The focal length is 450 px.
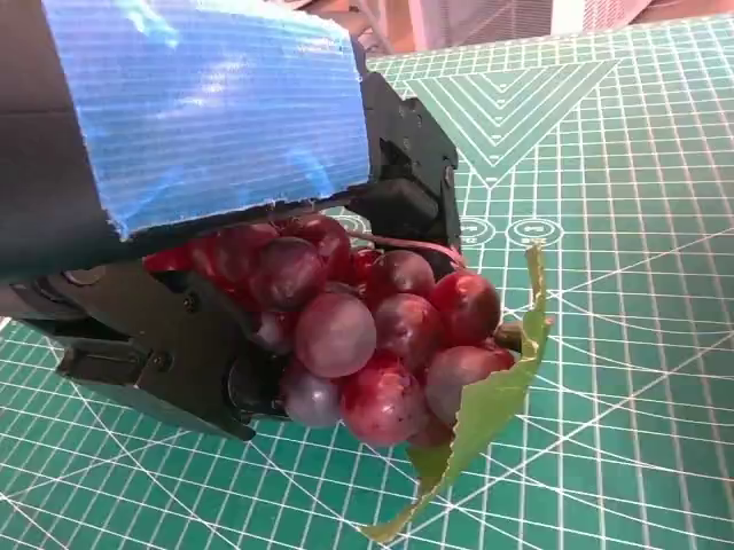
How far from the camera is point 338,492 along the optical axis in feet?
0.433

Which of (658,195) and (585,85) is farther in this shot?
(585,85)

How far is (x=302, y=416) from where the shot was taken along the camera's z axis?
0.345ft

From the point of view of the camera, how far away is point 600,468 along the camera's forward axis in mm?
120

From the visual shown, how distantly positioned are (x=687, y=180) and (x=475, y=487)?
0.156 meters

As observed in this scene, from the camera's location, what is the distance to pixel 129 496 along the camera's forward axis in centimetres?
14.6

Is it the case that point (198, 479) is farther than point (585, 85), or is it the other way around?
point (585, 85)

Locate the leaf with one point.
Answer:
(487, 418)

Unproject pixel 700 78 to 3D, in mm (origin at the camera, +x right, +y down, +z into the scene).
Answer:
(175, -104, 232)

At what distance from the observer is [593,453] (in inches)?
4.83

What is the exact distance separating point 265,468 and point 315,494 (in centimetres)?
2.0

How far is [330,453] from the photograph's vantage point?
141mm

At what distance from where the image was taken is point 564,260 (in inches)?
6.72

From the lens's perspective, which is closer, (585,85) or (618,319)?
(618,319)

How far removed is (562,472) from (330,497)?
0.215 ft

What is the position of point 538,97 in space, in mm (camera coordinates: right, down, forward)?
(99, -103, 255)

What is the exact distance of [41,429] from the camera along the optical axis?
173 millimetres

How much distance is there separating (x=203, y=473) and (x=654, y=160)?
0.221 m
